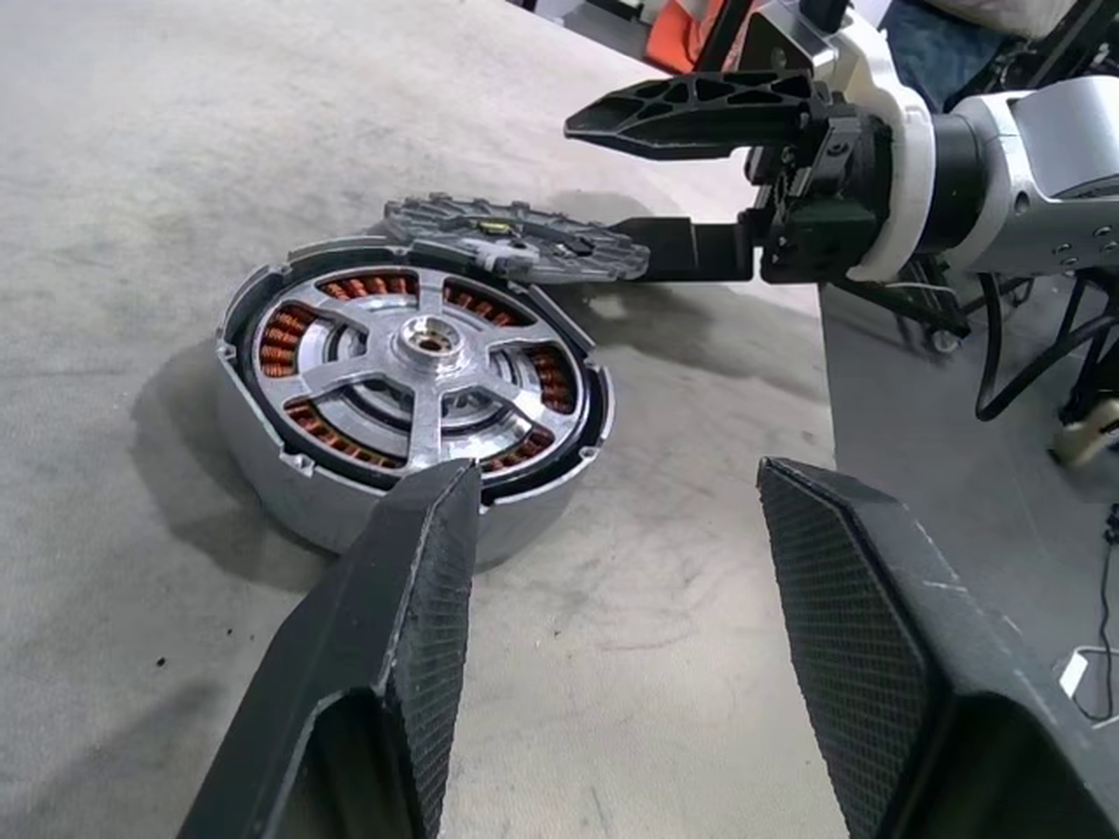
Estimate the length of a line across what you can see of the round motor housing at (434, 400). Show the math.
Physical size ~ 8.5 cm
Opposite edges: (219, 382), (611, 415)
Size in the image = sqrt((611 - 219)**2 + (415 - 382)**2) = 393 px
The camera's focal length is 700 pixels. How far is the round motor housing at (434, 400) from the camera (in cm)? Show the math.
Distance = focal length * physical size / size in the image = 700 * 8.5 / 393 = 15.1 cm
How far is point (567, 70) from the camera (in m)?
0.425
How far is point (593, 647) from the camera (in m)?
0.150
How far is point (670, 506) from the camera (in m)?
0.189
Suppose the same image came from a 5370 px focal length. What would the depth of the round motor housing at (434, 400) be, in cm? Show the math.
Distance = focal length * physical size / size in the image = 5370 * 8.5 / 393 = 116.1 cm
